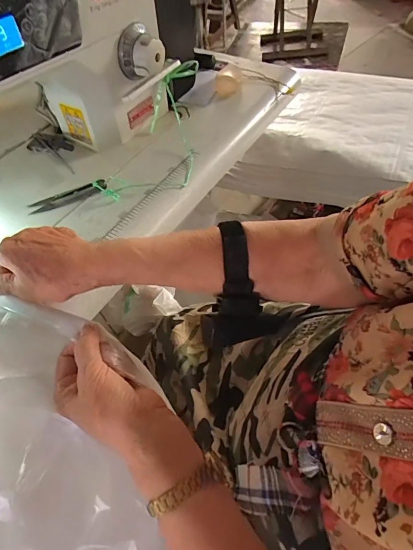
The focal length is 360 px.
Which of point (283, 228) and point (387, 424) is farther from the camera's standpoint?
point (283, 228)

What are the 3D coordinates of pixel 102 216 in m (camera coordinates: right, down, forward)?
(-0.126, -0.071, 0.430)

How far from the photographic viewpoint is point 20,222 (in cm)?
43.4

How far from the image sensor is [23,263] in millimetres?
308

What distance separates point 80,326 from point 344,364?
0.740ft

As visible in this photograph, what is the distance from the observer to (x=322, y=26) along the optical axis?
114.2 cm

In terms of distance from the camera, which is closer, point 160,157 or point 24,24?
point 24,24

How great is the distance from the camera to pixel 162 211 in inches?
17.30

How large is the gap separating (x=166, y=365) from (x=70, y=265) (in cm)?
33.3

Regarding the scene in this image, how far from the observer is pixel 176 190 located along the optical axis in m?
0.456

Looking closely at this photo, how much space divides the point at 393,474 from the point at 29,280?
30.3 centimetres

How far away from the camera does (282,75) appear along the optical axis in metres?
0.587

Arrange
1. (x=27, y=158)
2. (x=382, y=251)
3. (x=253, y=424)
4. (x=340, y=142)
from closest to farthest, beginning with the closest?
(x=382, y=251) < (x=253, y=424) < (x=27, y=158) < (x=340, y=142)

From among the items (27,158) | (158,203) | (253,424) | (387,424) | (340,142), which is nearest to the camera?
(387,424)

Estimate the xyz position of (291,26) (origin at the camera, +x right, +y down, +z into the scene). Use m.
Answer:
(0.309, -0.904, 1.291)

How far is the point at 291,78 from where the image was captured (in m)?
0.594

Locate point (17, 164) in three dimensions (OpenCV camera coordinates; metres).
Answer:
(-0.264, -0.153, 0.495)

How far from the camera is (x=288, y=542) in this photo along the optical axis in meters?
0.318

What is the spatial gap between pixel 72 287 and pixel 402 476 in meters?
0.272

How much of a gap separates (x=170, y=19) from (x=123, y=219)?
0.335 metres

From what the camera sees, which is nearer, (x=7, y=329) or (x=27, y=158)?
(x=7, y=329)

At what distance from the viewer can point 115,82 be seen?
17.90 inches

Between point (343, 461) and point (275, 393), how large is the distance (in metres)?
0.142
